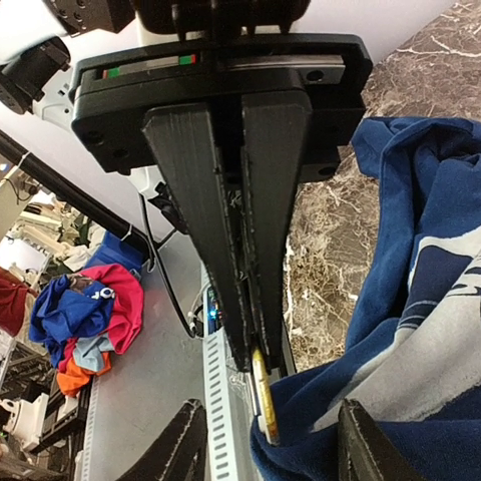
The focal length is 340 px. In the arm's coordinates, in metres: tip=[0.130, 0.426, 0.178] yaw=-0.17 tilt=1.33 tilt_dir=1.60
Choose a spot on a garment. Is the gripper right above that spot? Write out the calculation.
Garment: at (472, 358)
Spot straight below the gripper: (274, 415)
Gap right in the image: about 0.053 m
Gap up in the image: about 0.026 m
Image right, in the arm's axes = (cos(yaw), sin(yaw)) = (cos(-0.17), sin(-0.17)) = (0.986, -0.169)
Image up, in the arm's axes = (-sin(yaw), cos(yaw)) = (0.169, 0.986)
Move = gap right * image right + gap up * image up = 0.053 * (0.986, -0.169) + 0.026 * (0.169, 0.986) = (0.057, 0.017) m
Goal = tip + move = (0.130, 0.426) + (0.057, 0.017) = (0.187, 0.443) m
Distance to move = sqrt(0.057^2 + 0.017^2) = 0.059 m
Lined up (within 0.02 m)? 0.059 >= 0.02, so no
